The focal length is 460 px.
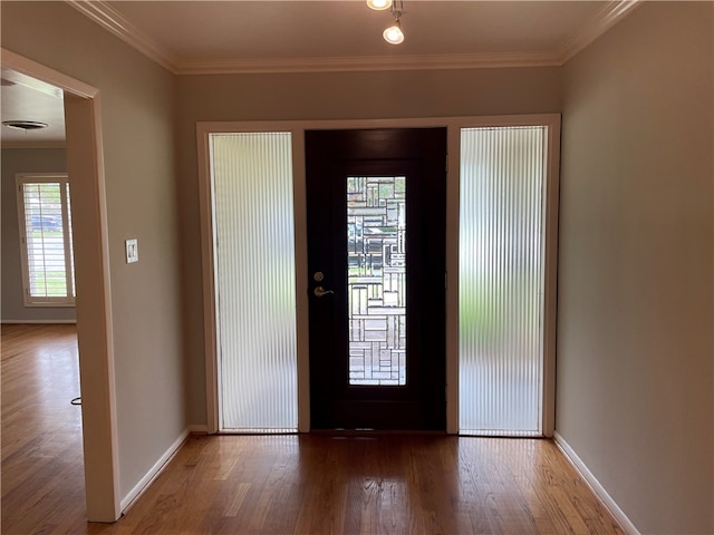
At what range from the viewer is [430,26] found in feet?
7.59

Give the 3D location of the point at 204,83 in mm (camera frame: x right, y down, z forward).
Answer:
(-954, -1157, 2883)

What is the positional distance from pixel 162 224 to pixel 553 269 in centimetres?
239

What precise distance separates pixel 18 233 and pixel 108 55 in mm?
5156

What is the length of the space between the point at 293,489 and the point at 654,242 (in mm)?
2075

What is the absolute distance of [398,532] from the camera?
2084mm

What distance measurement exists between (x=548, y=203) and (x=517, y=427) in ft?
4.80

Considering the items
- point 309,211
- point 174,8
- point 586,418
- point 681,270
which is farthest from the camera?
point 309,211

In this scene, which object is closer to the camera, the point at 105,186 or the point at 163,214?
the point at 105,186

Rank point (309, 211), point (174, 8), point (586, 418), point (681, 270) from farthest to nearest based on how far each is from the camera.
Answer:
1. point (309, 211)
2. point (586, 418)
3. point (174, 8)
4. point (681, 270)

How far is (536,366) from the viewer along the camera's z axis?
2.97 m

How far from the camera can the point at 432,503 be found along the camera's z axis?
90.6 inches

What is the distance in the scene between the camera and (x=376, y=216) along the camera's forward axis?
2.94m

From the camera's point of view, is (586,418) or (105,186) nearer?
(105,186)

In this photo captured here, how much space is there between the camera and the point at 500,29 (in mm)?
2371

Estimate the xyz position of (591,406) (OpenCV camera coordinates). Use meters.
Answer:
(1.23, 0.73, 2.42)

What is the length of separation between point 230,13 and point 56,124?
368 centimetres

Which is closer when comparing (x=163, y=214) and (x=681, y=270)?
(x=681, y=270)

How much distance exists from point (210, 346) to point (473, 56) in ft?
8.02

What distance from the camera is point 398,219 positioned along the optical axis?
9.62 ft

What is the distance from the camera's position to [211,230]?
2961 mm

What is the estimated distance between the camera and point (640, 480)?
1968 millimetres

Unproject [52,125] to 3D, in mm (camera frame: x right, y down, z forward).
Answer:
(-3199, -1497, 4840)
